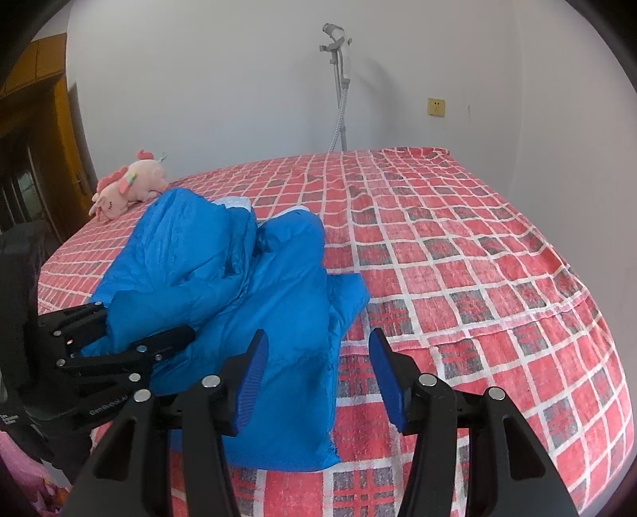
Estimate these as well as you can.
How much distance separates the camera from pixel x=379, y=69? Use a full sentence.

From the viewpoint of this photo, pixel x=379, y=69 is 81.4 cm away.

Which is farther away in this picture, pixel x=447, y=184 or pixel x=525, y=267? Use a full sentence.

Given pixel x=447, y=184 and pixel x=525, y=267, the farther one from the lens is pixel x=447, y=184.

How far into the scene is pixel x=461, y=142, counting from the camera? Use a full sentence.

Pixel x=461, y=142 has a depth from the camera of 98.0 cm.

